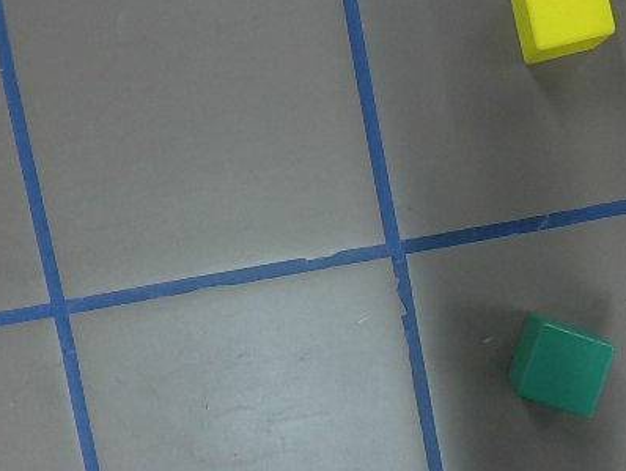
Check: the surface at x=353, y=418 nearer than 940 mm to camera?
Yep
Is the surface at x=557, y=454 less than 300 mm from the camera?
Nope
How far do you reckon the surface at x=194, y=241 is from the surface at x=460, y=60? No need to be exact.
Just about 221 mm.
What distance separates the surface at x=194, y=241 from the camera? No need to be exact.
518 mm, roughly.
Please determine how far apart the surface at x=192, y=221 and the surface at x=557, y=454 are. No need to be exact.
Approximately 303 mm.
